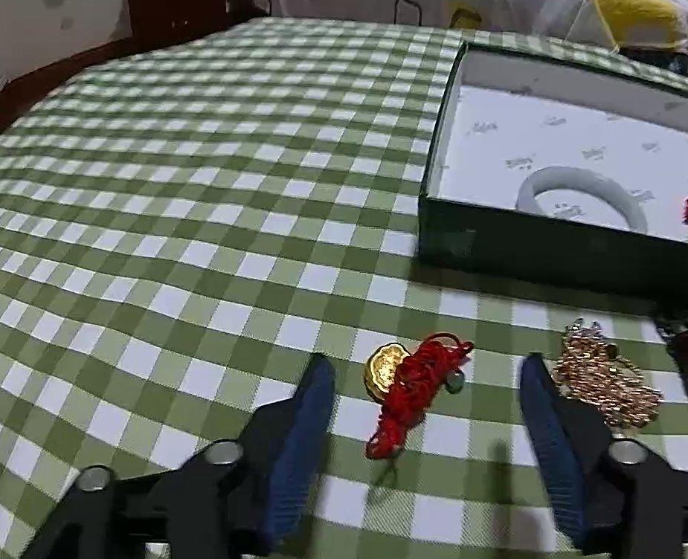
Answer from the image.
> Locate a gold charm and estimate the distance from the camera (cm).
(x=417, y=382), 14.4 cm
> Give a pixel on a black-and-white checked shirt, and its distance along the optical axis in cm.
I'd need a view that shows the black-and-white checked shirt, and this one doesn't.
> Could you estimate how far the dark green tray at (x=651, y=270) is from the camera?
Approximately 15.8 cm.
